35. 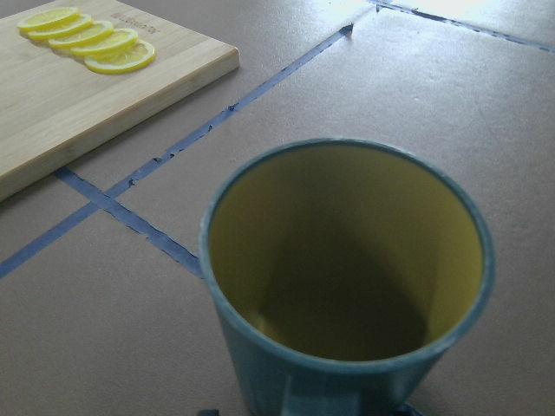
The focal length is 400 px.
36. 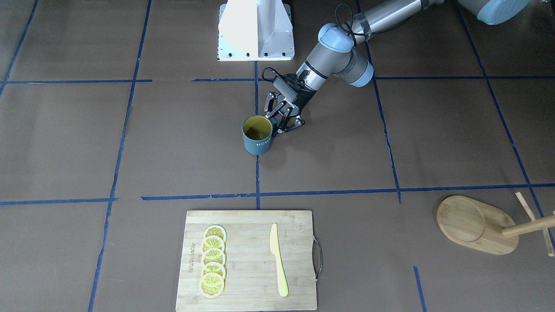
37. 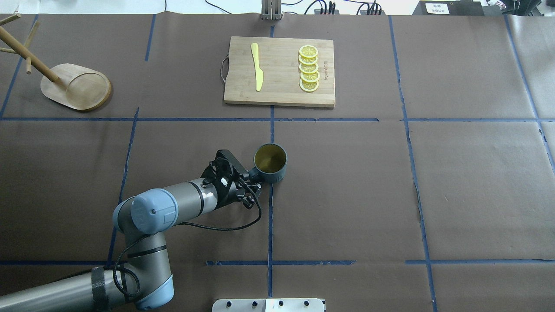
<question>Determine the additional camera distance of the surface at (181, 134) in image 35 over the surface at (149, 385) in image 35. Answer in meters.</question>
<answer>0.124</answer>
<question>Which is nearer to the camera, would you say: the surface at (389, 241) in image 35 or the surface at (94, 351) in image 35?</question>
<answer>surface at (389, 241) in image 35</answer>
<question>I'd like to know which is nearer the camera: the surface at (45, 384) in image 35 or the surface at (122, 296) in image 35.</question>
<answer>surface at (45, 384) in image 35</answer>
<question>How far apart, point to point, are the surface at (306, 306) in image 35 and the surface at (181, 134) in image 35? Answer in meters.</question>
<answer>0.172</answer>
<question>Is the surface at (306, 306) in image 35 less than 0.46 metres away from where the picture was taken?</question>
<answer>yes</answer>
